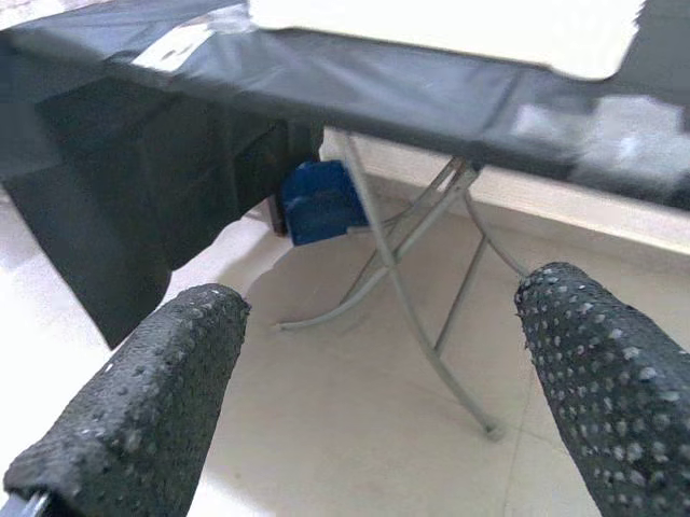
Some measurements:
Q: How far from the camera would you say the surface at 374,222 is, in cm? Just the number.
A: 67.2
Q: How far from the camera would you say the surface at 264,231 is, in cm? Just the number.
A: 118.9
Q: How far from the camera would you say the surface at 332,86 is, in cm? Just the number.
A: 36.7
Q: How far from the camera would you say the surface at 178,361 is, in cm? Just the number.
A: 6.9
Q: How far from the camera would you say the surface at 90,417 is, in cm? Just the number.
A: 6.0
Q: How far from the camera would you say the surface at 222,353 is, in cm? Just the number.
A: 8.5
